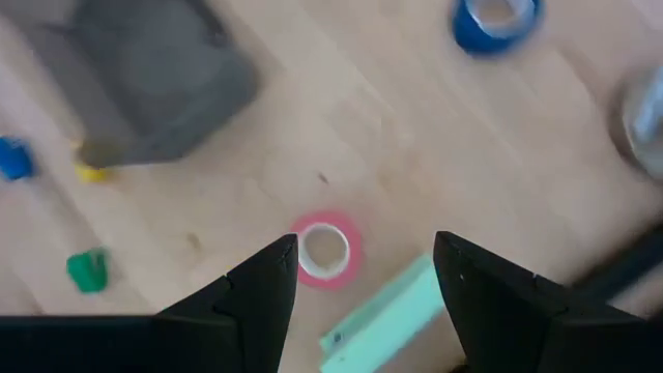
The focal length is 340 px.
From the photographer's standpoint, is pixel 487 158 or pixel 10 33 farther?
pixel 10 33

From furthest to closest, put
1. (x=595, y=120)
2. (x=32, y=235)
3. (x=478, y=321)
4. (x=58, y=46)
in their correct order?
1. (x=32, y=235)
2. (x=58, y=46)
3. (x=595, y=120)
4. (x=478, y=321)

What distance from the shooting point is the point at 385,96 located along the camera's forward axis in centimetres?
28.1

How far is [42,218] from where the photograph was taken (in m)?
0.323

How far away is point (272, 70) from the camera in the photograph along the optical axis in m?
0.293

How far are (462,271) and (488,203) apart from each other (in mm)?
208

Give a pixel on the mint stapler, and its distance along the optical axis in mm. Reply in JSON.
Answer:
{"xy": [383, 313], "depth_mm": 247}

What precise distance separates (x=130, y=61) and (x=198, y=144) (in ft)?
0.346

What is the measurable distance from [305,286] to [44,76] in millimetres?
323

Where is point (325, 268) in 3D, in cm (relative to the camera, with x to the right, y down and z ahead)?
(-0.6, 6.9, 29.0)

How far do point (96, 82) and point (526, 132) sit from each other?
1.242 feet

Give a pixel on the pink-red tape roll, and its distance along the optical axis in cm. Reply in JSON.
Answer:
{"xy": [326, 249], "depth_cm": 28.9}

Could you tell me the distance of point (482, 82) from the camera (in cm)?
27.1

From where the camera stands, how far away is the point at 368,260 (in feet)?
0.934

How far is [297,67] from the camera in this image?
29.1 cm

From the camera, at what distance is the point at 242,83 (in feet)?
0.853

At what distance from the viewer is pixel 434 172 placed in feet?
0.908

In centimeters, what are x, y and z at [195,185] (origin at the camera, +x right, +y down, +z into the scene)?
(-12.5, -0.3, 30.4)

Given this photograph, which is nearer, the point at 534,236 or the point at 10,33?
the point at 534,236
